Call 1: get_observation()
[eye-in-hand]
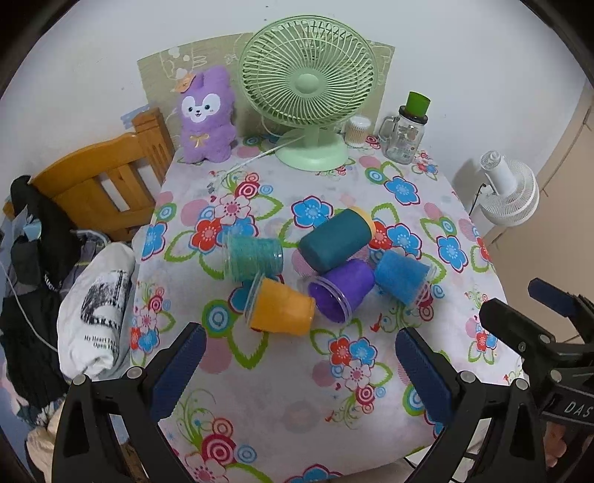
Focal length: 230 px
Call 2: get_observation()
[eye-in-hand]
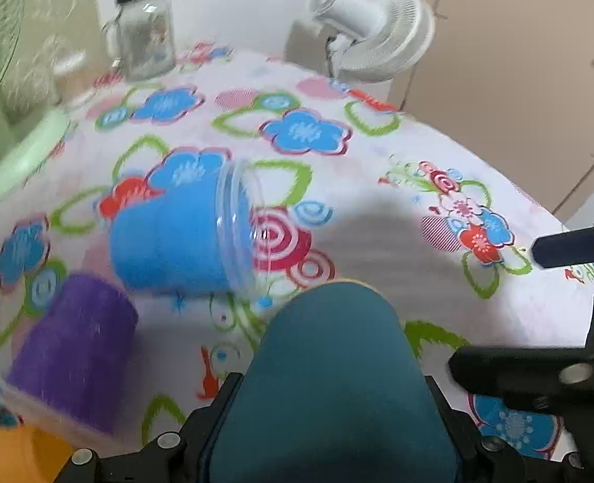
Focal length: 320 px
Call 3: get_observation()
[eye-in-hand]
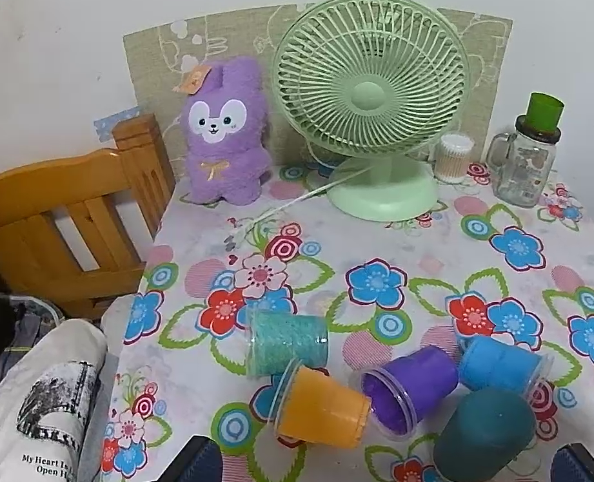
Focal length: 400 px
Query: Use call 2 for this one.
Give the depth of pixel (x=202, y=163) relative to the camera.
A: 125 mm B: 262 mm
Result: B: 262 mm
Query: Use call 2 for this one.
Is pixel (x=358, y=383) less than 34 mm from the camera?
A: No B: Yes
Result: A: No
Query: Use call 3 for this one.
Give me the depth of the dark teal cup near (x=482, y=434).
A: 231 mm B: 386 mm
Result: A: 231 mm
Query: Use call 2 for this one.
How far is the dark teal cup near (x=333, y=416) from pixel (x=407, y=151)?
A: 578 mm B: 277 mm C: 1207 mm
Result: B: 277 mm
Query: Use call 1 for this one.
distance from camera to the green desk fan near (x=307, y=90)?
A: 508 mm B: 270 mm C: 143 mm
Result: B: 270 mm
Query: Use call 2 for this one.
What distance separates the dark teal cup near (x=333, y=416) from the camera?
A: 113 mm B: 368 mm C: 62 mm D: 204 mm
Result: C: 62 mm
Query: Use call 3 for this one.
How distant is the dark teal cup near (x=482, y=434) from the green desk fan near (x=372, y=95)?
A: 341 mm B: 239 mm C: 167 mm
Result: A: 341 mm
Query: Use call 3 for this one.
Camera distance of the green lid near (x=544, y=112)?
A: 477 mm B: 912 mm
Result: A: 477 mm
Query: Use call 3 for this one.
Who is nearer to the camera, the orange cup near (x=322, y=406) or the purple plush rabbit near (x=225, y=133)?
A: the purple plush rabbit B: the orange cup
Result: B: the orange cup
